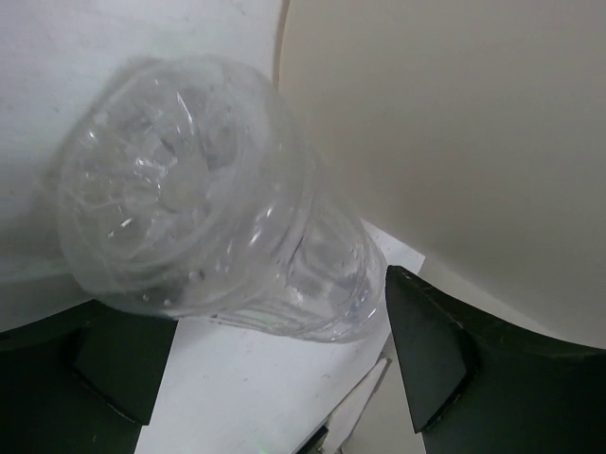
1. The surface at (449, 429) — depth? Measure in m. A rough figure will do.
About 0.09m
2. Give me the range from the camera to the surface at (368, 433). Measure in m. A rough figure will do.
About 0.78m
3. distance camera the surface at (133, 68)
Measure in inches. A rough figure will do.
About 4in
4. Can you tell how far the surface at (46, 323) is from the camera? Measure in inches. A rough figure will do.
About 3in
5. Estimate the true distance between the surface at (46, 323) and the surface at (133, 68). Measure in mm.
About 68mm
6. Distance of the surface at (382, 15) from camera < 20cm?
Yes
